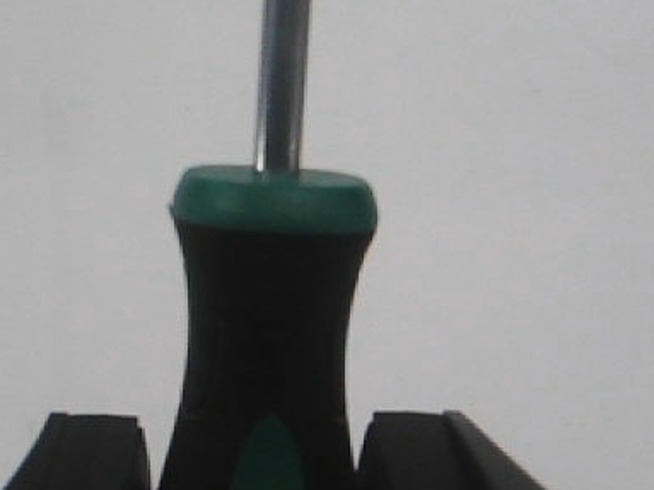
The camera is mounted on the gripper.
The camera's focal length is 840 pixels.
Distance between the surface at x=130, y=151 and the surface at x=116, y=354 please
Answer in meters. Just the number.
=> 0.066
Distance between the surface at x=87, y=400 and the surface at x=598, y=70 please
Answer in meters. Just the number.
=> 0.194
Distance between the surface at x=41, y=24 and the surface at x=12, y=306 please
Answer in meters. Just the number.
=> 0.092
